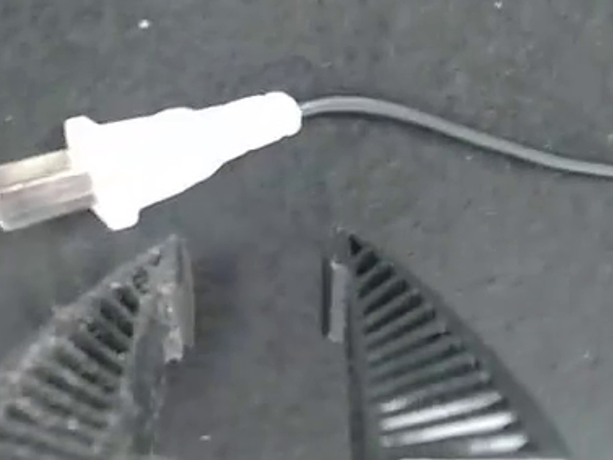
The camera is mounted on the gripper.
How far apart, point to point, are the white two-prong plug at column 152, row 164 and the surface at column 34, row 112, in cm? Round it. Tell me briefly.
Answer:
Roughly 2 centimetres.
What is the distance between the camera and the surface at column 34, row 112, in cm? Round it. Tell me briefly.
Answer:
The surface at column 34, row 112 sits about 12 centimetres away.
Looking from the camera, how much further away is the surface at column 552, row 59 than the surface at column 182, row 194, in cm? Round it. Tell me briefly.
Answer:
Roughly 2 centimetres farther from the camera.
